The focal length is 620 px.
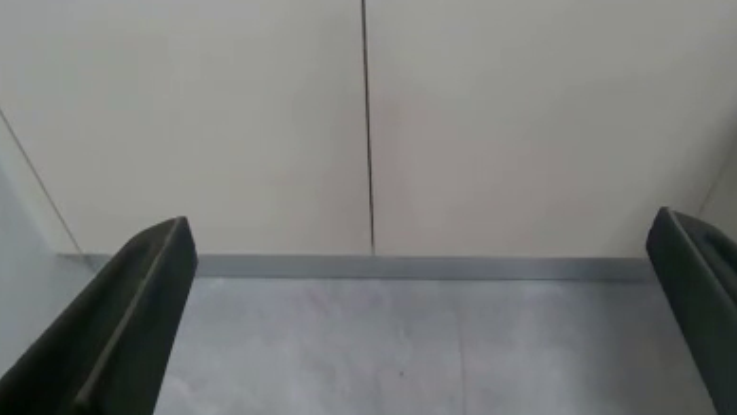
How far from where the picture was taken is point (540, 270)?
0.955 m

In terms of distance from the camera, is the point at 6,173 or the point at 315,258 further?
the point at 315,258

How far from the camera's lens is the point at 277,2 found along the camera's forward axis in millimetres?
603

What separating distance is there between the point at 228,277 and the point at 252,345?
0.138m

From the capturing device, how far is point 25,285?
2.606 ft

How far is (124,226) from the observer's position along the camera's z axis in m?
0.816

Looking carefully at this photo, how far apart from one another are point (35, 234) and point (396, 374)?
0.529 m

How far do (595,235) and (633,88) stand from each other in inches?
9.24

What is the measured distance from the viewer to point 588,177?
0.748 meters

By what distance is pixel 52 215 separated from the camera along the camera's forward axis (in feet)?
2.650

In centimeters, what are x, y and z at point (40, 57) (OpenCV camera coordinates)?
(-34.0, -15.4, 64.7)

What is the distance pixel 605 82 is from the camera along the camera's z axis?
0.655 meters

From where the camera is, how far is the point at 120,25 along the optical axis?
24.46 inches

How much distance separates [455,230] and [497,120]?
0.600ft

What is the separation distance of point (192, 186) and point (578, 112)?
46.9 cm

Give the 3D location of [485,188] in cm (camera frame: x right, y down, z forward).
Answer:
(14.6, -2.3, 76.8)

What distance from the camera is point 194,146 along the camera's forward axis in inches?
28.60

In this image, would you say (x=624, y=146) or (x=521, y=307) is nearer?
(x=624, y=146)

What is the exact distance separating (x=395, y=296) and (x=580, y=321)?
0.287 metres

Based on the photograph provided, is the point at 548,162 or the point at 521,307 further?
the point at 521,307

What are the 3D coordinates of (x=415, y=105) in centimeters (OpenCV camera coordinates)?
(5.1, -11.1, 68.3)
